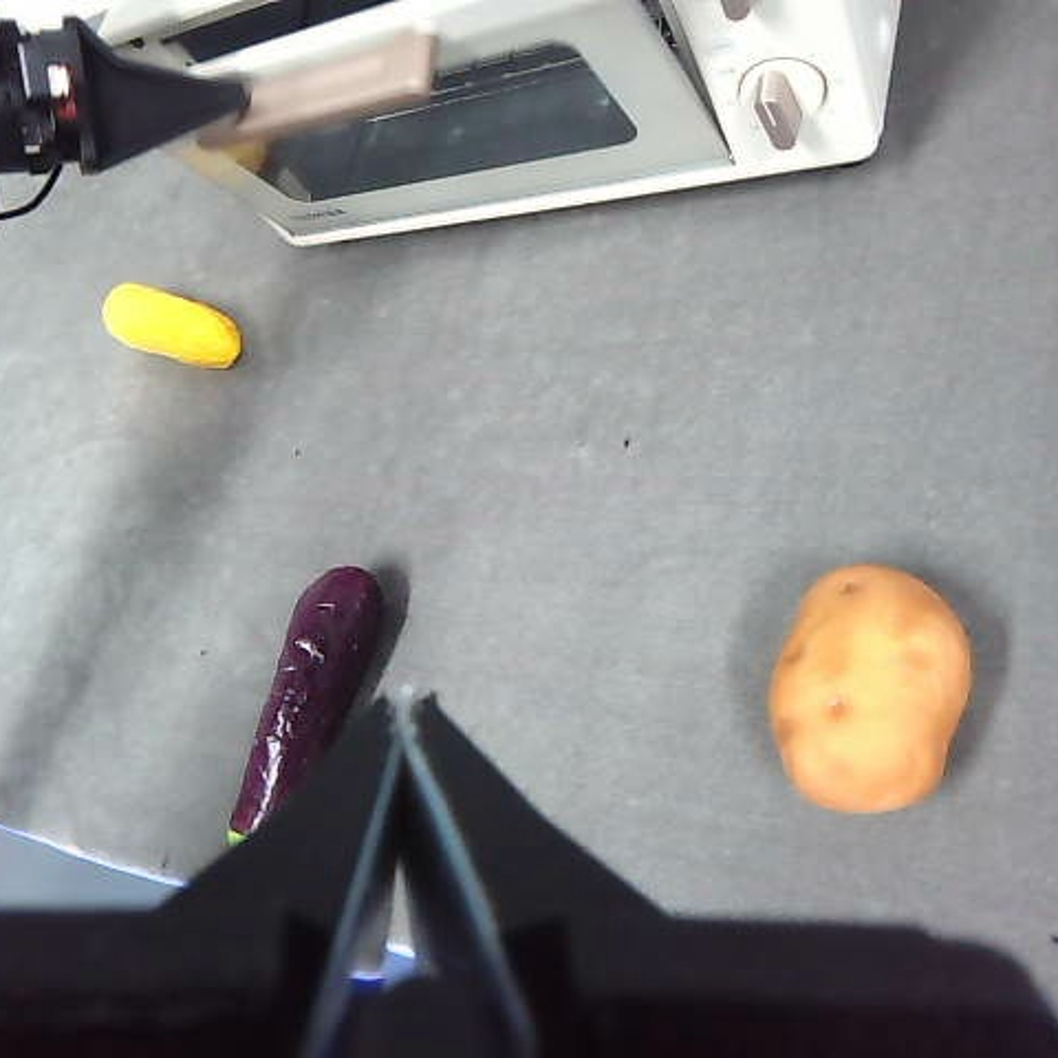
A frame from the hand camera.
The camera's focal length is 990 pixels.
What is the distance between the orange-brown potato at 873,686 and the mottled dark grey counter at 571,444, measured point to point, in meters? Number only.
0.211
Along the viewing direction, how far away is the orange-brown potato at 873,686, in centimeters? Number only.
34.6
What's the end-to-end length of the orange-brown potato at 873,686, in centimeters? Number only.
9.1
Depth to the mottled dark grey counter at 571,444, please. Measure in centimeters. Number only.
51.6
